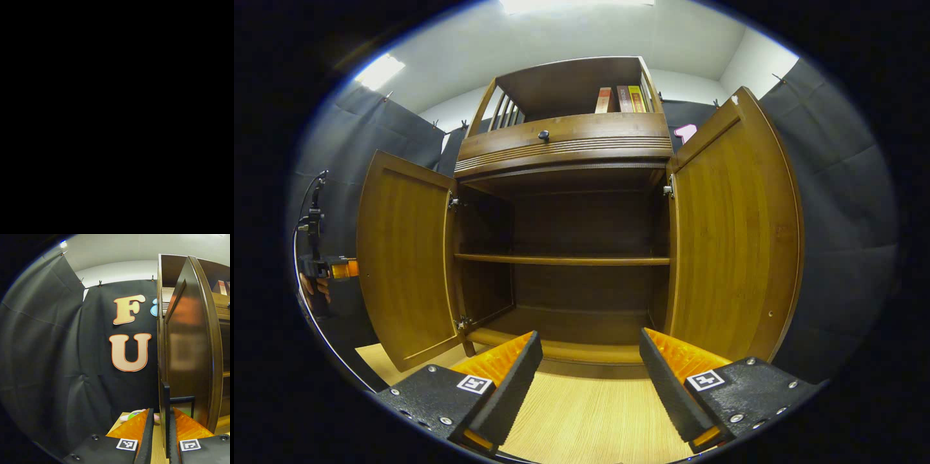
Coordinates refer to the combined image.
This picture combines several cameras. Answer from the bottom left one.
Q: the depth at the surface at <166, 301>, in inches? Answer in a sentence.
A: The depth of the surface at <166, 301> is 15.0 in.
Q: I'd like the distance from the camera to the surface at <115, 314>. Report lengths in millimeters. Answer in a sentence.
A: From the viewpoint of this photo, the surface at <115, 314> is 1022 mm away.
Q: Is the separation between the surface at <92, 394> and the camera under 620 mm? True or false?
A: False.
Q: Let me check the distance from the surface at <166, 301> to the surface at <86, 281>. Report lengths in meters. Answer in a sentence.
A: The surface at <166, 301> and the surface at <86, 281> are 1.186 m apart.
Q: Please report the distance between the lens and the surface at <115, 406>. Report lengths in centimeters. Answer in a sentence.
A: The z-distance from the camera to the surface at <115, 406> is 100.5 cm.
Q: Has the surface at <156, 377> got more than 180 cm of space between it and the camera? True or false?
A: False.
